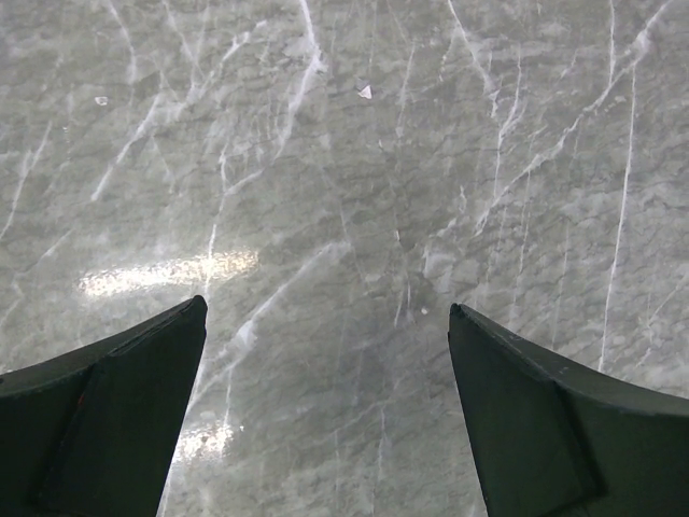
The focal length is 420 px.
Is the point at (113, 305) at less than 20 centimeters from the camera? No.
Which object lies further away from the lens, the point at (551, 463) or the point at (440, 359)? The point at (440, 359).
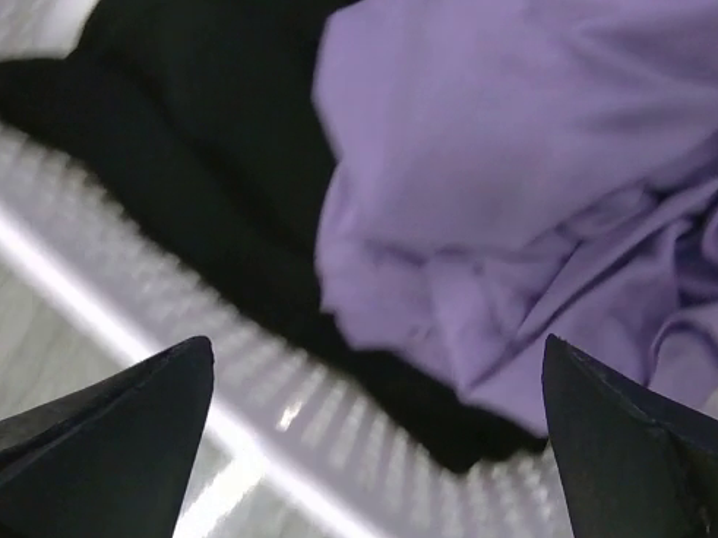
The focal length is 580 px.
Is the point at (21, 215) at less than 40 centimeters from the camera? Yes.
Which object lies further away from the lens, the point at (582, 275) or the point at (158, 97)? The point at (158, 97).
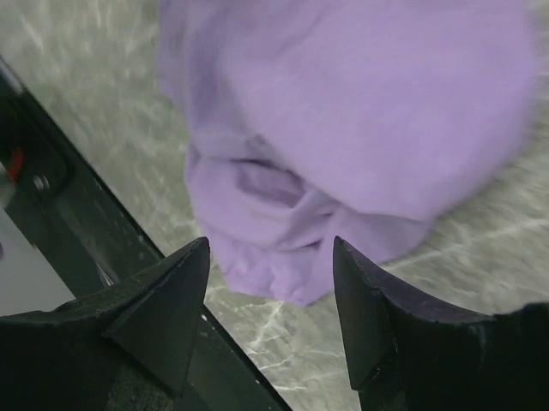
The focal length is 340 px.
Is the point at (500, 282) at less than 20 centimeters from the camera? No.
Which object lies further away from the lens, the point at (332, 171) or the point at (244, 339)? The point at (244, 339).
